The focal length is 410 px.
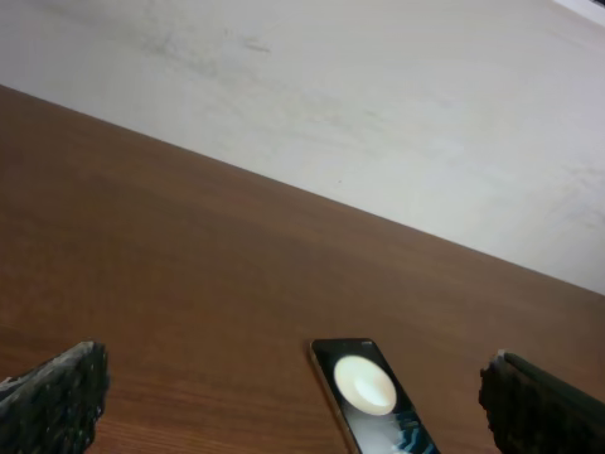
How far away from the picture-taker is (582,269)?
0.73 m

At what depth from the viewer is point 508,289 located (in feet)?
2.03

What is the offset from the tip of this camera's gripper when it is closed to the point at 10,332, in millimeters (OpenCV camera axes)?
(-188, 34, 168)

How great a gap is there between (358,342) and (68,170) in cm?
35.2

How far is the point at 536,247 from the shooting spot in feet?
2.31

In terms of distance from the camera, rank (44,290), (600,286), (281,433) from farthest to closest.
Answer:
(600,286) → (44,290) → (281,433)

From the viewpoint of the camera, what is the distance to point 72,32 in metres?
0.51

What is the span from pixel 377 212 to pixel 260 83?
26.8 centimetres

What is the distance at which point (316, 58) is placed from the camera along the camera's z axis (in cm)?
53.9

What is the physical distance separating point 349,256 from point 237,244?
0.15 m

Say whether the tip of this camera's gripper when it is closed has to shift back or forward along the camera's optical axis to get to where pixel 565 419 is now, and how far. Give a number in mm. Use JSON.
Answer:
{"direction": "back", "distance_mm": 24}

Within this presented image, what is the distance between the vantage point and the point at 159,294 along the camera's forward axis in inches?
13.43

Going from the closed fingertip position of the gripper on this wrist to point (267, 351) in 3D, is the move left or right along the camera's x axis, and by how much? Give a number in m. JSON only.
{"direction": "left", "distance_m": 0.027}

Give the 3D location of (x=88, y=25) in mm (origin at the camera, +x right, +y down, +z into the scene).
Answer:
(-267, -252, 509)

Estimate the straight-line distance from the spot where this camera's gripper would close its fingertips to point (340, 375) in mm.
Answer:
254

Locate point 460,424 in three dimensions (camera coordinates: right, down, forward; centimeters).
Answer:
(13.6, 16.9, 34.8)

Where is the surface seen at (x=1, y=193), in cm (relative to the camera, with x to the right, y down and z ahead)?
(-27.3, -3.0, 36.8)

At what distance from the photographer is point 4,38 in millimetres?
513

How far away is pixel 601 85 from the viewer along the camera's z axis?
569mm

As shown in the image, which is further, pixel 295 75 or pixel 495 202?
pixel 495 202

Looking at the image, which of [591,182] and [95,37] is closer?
[95,37]

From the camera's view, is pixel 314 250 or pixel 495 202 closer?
pixel 314 250

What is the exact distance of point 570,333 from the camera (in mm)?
573

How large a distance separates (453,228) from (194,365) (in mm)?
513

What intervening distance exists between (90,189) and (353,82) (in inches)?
14.00

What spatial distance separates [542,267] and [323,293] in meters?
0.50

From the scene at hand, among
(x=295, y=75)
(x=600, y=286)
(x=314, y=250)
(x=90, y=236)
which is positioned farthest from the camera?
(x=600, y=286)
